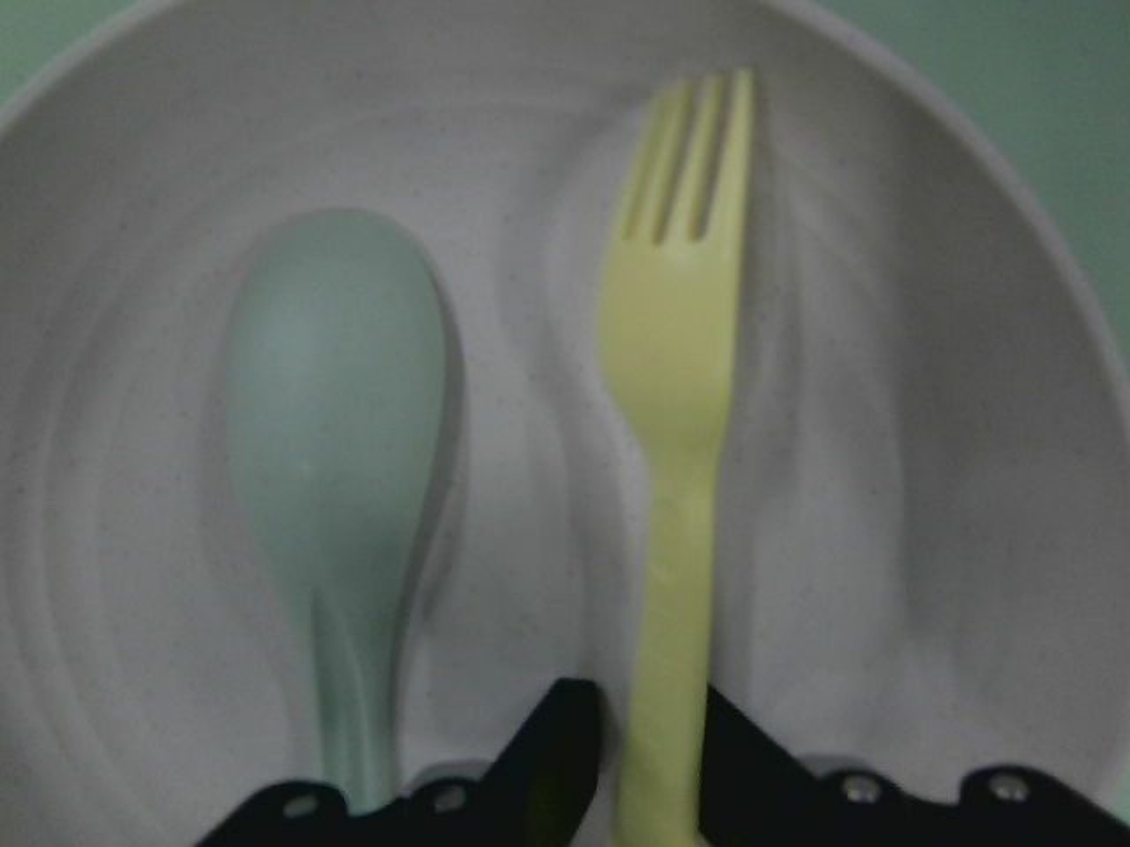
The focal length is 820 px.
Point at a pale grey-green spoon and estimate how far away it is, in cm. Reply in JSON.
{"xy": [336, 389], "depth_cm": 12.5}
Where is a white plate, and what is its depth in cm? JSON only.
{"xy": [919, 528], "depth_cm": 14.0}
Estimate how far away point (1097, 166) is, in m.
0.133
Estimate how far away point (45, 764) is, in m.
0.145
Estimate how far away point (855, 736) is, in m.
0.150
